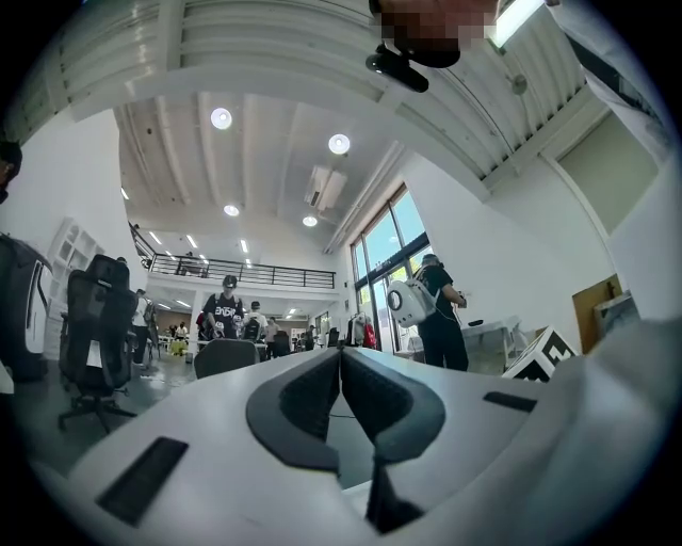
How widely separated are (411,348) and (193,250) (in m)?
8.20

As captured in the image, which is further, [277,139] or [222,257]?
[222,257]

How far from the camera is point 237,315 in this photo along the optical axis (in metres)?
1.88

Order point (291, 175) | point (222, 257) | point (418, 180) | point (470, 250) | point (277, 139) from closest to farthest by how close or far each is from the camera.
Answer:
point (470, 250), point (418, 180), point (277, 139), point (291, 175), point (222, 257)

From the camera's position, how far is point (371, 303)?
16.060 ft

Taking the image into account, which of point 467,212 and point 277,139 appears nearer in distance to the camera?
point 467,212

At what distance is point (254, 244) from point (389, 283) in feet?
17.91

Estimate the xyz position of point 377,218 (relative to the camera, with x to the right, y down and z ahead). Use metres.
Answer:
(1.276, -1.743, 5.072)

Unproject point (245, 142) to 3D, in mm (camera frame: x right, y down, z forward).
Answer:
(-2875, -3952, 3716)

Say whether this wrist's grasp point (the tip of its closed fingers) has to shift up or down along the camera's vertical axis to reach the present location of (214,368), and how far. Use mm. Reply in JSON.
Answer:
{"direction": "down", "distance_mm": 558}

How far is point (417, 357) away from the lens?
83.51 inches

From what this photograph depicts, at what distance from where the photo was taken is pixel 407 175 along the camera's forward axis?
347.6cm

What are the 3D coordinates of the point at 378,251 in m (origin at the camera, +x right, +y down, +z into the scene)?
(1.246, -0.615, 4.921)

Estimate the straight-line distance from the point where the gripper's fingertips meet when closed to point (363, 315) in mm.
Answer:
4718

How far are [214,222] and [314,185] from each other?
181.85 inches

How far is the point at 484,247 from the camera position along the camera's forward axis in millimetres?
1888

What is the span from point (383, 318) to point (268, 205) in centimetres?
623.1

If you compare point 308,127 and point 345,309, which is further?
point 345,309

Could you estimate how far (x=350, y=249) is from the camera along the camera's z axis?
658.0cm

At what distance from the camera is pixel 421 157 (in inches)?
120.82

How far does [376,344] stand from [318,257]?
4401mm

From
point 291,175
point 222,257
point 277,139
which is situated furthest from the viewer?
point 222,257

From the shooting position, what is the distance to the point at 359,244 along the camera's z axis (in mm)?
6201

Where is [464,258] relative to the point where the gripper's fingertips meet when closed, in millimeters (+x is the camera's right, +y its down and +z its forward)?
(1995, -247, 2076)

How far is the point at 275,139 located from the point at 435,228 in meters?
5.17

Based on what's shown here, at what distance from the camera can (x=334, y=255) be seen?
7.45 m

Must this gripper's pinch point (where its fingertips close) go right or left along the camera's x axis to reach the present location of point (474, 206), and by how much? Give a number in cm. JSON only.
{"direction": "right", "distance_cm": 217.8}
